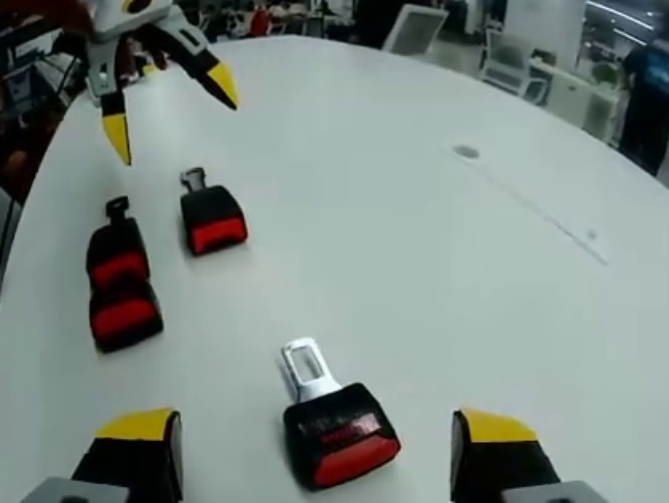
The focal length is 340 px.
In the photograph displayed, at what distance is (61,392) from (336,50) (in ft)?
4.48

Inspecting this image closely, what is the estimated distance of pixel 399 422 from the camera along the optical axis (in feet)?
0.56

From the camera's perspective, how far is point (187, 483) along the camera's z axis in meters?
0.13

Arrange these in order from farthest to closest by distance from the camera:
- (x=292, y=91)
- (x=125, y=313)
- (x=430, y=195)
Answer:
(x=292, y=91)
(x=430, y=195)
(x=125, y=313)

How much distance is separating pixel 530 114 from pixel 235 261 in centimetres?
82.9

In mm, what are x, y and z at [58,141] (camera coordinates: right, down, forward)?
(-572, -246, 508)

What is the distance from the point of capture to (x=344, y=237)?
0.29m

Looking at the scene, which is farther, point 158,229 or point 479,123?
point 479,123

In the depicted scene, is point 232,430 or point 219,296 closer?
point 232,430

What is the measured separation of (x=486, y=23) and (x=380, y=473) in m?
5.30

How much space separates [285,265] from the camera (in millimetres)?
259

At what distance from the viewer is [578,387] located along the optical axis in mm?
183

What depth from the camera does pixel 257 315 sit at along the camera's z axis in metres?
0.22

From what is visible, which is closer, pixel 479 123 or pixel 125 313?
pixel 125 313

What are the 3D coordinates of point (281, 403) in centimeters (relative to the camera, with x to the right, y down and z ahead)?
(-2.9, 8.6, 17.6)

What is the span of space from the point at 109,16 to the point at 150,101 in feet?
1.77

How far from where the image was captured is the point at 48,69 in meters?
0.65

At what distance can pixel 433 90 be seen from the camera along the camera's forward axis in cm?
73.5

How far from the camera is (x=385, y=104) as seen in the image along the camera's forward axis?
0.60m

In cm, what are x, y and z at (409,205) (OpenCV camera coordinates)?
(7.6, -4.7, 33.2)

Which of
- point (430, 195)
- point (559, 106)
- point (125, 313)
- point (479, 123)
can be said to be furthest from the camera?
point (559, 106)

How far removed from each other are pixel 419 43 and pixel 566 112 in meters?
1.55

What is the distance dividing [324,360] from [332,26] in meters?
5.04
